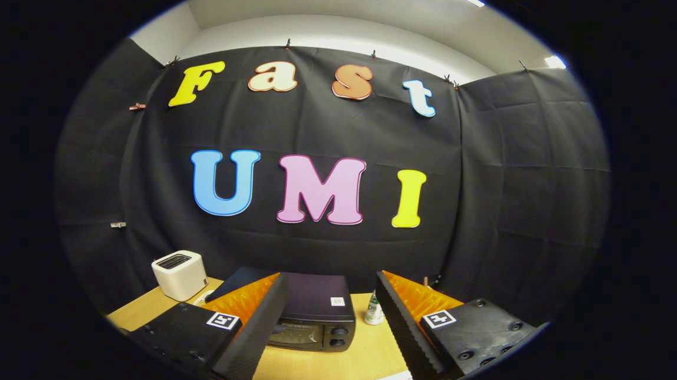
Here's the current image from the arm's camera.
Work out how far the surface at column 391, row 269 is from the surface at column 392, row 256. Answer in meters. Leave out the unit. 0.085
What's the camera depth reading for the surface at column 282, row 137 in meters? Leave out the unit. 0.773
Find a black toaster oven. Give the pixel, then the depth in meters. column 317, row 314, 0.323 m
